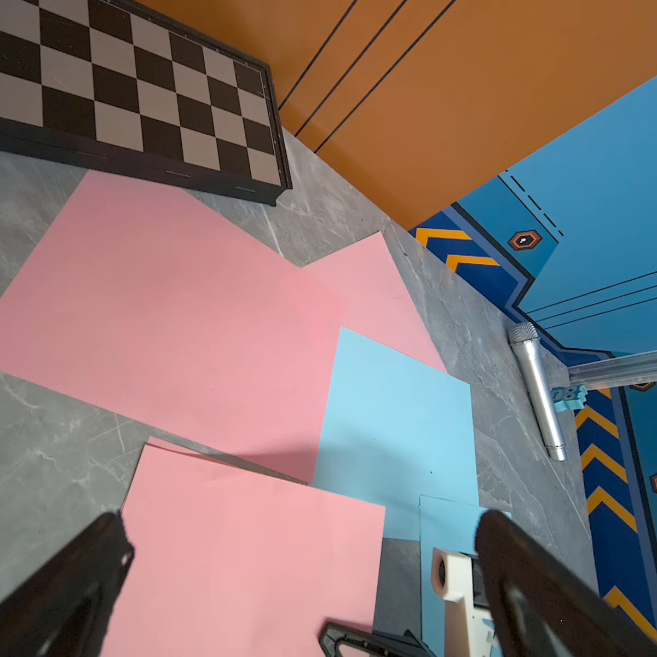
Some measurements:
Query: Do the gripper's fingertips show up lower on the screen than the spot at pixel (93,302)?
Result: Yes
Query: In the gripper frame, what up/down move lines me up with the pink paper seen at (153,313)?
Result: Down 5.0 cm
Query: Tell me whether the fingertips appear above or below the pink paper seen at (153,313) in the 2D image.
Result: Below
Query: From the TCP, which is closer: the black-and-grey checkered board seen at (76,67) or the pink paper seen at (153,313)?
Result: Nearer: the pink paper
